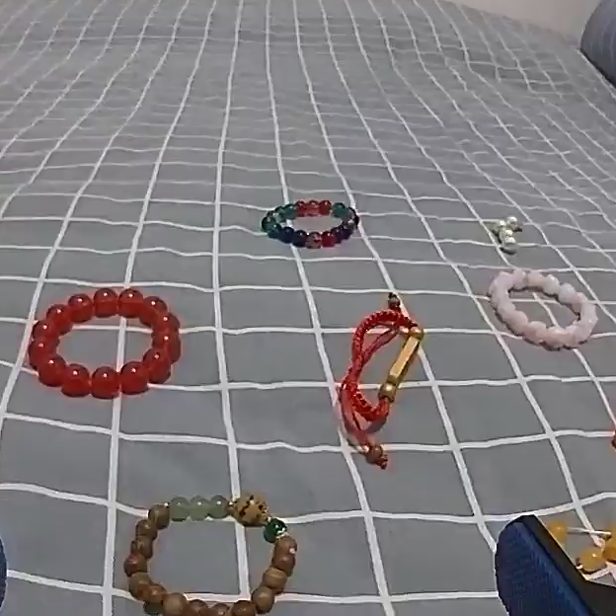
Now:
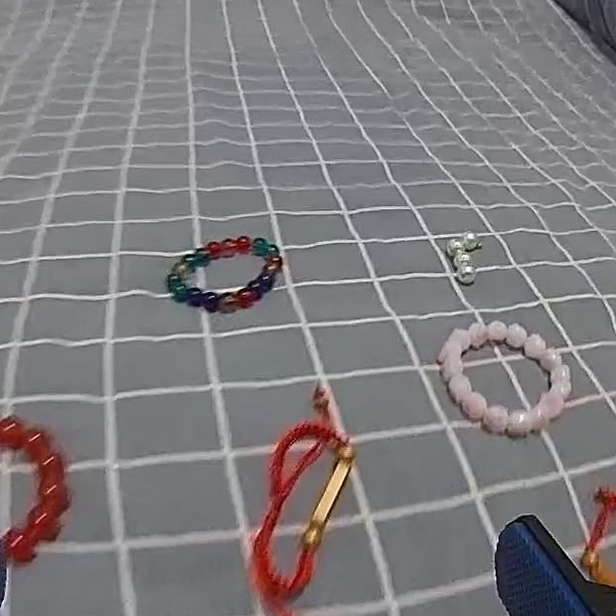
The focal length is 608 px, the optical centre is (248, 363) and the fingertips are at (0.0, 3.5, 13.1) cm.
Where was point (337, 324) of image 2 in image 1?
[404, 262]
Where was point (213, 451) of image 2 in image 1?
[305, 328]
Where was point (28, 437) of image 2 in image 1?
[146, 304]
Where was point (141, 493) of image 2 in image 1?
[242, 353]
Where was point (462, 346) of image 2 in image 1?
[507, 285]
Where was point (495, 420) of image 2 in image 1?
[535, 332]
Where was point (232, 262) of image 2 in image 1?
[316, 218]
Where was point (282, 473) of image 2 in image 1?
[363, 344]
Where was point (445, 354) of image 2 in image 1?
[493, 288]
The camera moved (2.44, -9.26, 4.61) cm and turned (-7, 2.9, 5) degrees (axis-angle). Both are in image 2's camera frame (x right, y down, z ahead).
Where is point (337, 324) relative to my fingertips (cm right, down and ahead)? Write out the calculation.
Match in image 1: (404, 262)
Lens distortion: small
Corrected for the turn = (404, 262) rotated by (7, -2.9, -5) degrees = (363, 173)
Shift in y = 173 - 324 = -151 px
Pixels from centre = 173 - 363 = -190 px
Depth = (focal length * move down - pixels from centre * move ahead) / shift = (608 * (-9.26) - (-190) * 4.61) / (-151) = (-5630.08 - (-875.9)) / (-151) = -4754.18 / (-151) = 31.5 cm
Right of the camera = (x - centre x) * depth / focal length = (337 - 248) * 31.5 / 608 = 4.6 cm
Down from the camera = (y - centre y) * depth / focal length = (324 - 363) * 31.5 / 608 = -2.0 cm
From the fingertips = (right, down, depth) - fingertips = (4.6, -2.0, 31.5) - (0.0, 3.5, 13.1) = (4.6, -5.5, 18.4) cm
Is that point where the fingertips would close? no
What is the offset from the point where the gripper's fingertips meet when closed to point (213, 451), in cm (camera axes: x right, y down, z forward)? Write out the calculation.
Match in image 1: (305, 328)
Lens distortion: small
Corrected for the turn = (305, 328) rotated by (7, -2.9, -5) degrees = (268, 249)
Shift in y = 249 - 451 = -202 px
Pixels from centre = 249 - 363 = -114 px
Depth = (focal length * move down - pixels from centre * move ahead) / shift = (608 * (-9.26) - (-114) * 4.61) / (-202) = (-5630.08 - (-525.54)) / (-202) = -5104.54 / (-202) = 25.3 cm
Right of the camera = (x - centre x) * depth / focal length = (213 - 248) * 25.3 / 608 = -1.5 cm
Down from the camera = (y - centre y) * depth / focal length = (451 - 363) * 25.3 / 608 = 3.7 cm
From the fingertips = (right, down, depth) - fingertips = (-1.5, 3.7, 25.3) - (0.0, 3.5, 13.1) = (-1.5, 0.2, 12.2) cm
Is that point where the fingertips would close? no
